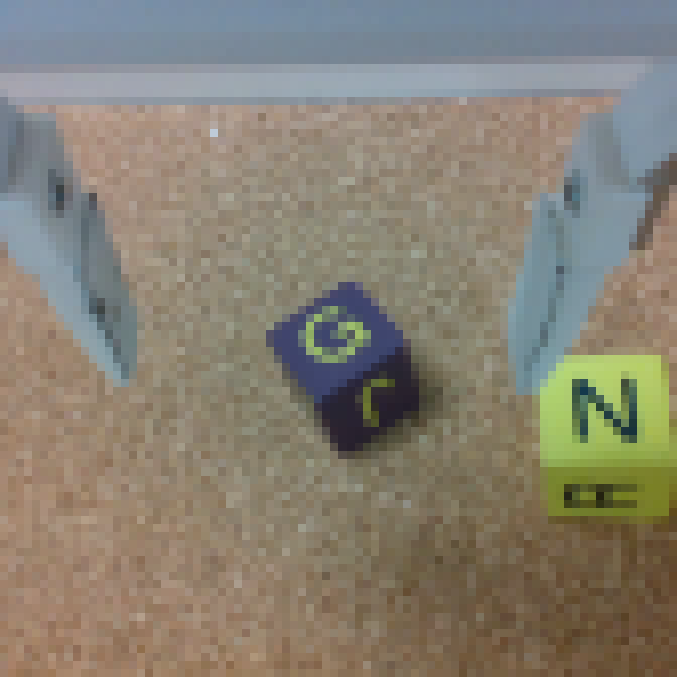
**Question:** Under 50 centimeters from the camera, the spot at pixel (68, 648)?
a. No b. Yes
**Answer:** b.

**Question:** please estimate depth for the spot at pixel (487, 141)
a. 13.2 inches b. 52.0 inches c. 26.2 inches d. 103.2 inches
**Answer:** a.

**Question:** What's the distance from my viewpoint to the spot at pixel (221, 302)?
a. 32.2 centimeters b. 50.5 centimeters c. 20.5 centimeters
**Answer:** a.

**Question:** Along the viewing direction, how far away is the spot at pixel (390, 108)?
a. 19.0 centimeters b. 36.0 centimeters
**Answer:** b.

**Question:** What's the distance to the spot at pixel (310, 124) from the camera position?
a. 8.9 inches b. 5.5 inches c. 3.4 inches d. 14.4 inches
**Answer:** d.

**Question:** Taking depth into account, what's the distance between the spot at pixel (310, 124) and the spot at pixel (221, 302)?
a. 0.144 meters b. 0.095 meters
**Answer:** b.

